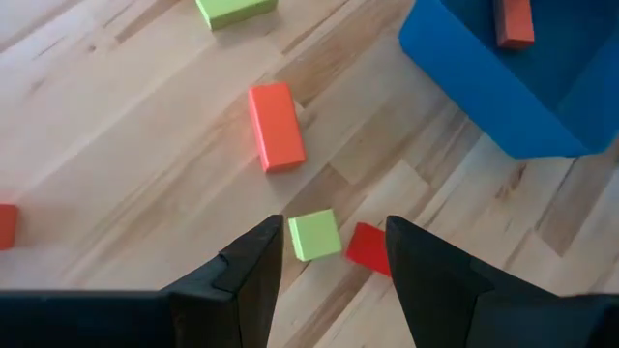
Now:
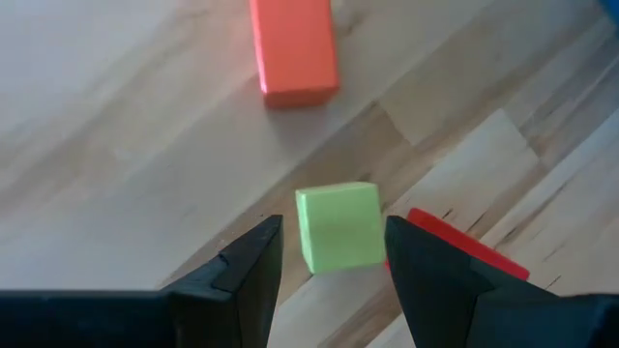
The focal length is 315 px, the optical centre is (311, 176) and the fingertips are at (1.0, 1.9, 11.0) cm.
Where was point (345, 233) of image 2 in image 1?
[319, 237]
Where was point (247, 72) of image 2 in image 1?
[252, 155]
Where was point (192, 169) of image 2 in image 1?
[225, 214]
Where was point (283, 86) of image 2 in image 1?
[277, 161]
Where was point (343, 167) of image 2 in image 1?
[314, 203]
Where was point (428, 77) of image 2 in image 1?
[357, 145]
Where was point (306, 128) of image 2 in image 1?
[289, 182]
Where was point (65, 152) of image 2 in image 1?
[152, 211]
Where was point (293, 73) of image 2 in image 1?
[281, 153]
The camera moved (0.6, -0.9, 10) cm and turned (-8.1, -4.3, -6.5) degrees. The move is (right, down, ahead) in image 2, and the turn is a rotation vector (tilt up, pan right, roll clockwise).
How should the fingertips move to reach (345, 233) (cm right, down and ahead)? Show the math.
Match in image 1: (319, 237)
Lens distortion: small
Without the rotation = (319, 237) rotated by (8.1, 4.3, 6.5) degrees = (338, 194)
Parallax in y = 194 - 233 = -39 px
Pixels from centre = 194 - 176 = 18 px
Depth = (focal length · move down - pixels from centre · move ahead) / parallax = (315 · (-0.9) - 18 · 10) / (-39) = (-283.5 - 180) / (-39) = -463.5 / (-39) = 11.9 cm
Right of the camera = (x - centre x) · depth / focal length = (345 - 311) · 11.9 / 315 = 1.3 cm
Down from the camera = (y - centre y) · depth / focal length = (233 - 176) · 11.9 / 315 = 2.2 cm
From the fingertips = (right, down, depth) - fingertips = (1.3, 2.2, 11.9) - (1.0, 1.9, 11.0) = (0.3, 0.3, 0.9) cm
Would closing now pinch that exact spot? maybe
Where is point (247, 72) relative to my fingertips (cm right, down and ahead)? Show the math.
Match in image 1: (252, 155)
Lens distortion: small
Without the rotation = (252, 155) rotated by (8.1, 4.3, 6.5) degrees = (281, 105)
Parallax in x = 281 - 247 = 34 px
Pixels from centre = 281 - 311 = -30 px
Depth = (focal length · move right - pixels from centre · move ahead) / parallax = (315 · 0.6 - (-30) · 10) / 34 = (189 - (-300)) / 34 = 489 / 34 = 14.4 cm
Right of the camera = (x - centre x) · depth / focal length = (247 - 311) · 14.4 / 315 = -2.9 cm
Down from the camera = (y - centre y) · depth / focal length = (72 - 176) · 14.4 / 315 = -4.8 cm
From the fingertips = (right, down, depth) - fingertips = (-2.9, -4.8, 14.4) - (1.0, 1.9, 11.0) = (-3.9, -6.7, 3.4) cm
Would closing now pinch that exact spot? no
